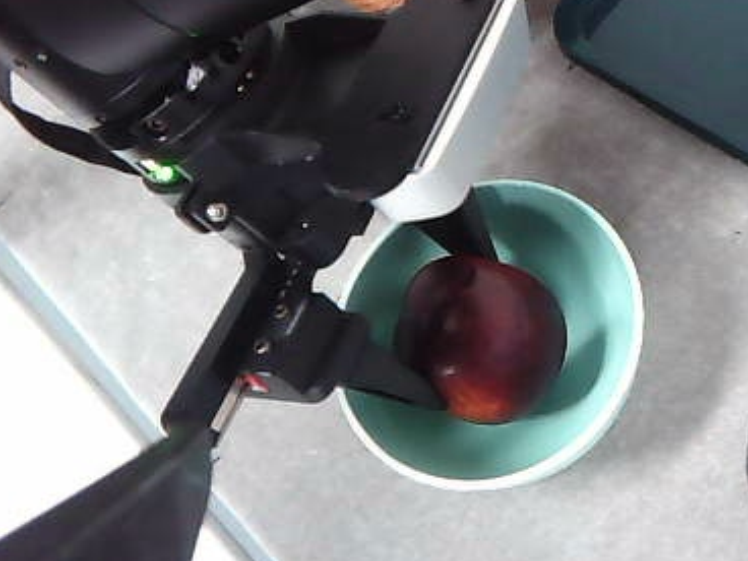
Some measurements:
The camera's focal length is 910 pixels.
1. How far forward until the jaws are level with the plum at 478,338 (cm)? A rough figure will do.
18 centimetres or so.
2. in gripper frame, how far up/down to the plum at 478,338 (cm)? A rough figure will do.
The gripper should go 8 centimetres down.
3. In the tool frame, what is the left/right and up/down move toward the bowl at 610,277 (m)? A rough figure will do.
You'd move 0.05 metres right and 0.07 metres down.
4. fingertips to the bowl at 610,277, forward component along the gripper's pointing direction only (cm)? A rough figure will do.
Close to 22 centimetres.
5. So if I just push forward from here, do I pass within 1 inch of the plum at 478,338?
No
